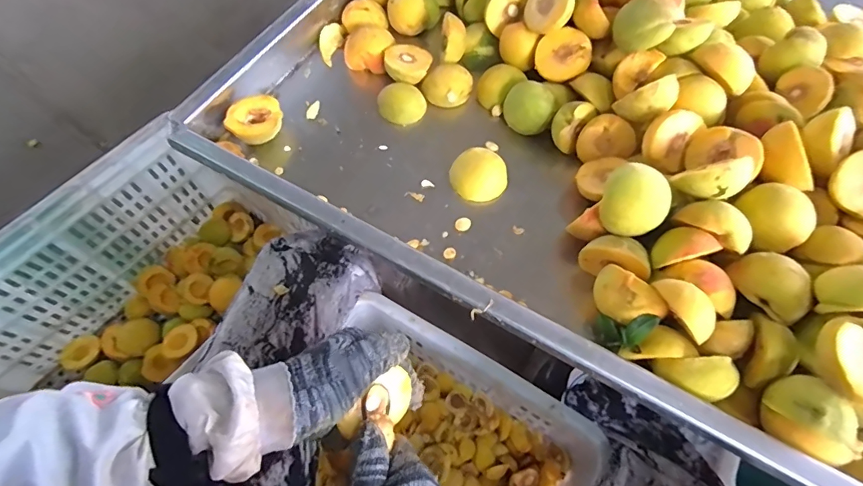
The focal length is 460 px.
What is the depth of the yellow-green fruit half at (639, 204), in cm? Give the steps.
Edges: (634, 162), (634, 237)
True size ≈ 6.6 cm
Apparent size = 237 − 162 = 75 px
Distance = focal length × true size ÷ apparent size = 460 × 6.6 ÷ 75 = 40.5 cm
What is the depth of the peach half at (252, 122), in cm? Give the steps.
Edges: (222, 122), (282, 122)
True size ≈ 6.9 cm
Apparent size = 282 − 222 = 60 px
Distance = focal length × true size ÷ apparent size = 460 × 6.9 ÷ 60 = 52.9 cm
